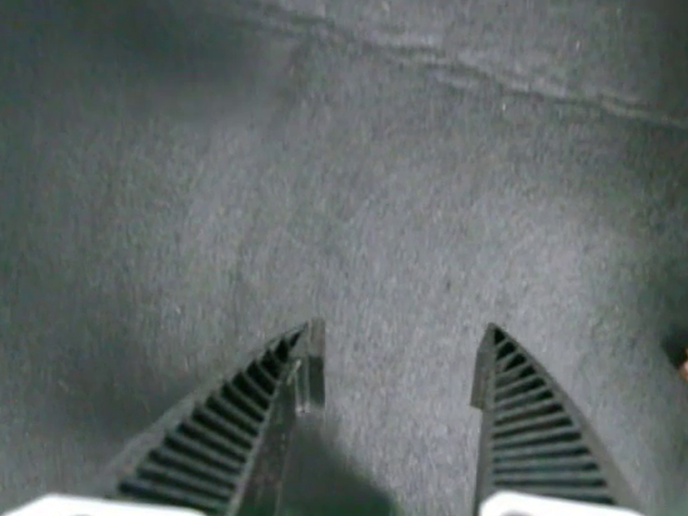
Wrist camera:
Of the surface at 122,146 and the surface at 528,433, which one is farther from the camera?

The surface at 122,146

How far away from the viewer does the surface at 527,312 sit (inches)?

8.8 inches

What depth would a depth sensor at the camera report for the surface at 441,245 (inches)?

8.6 inches

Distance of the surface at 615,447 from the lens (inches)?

9.1 inches

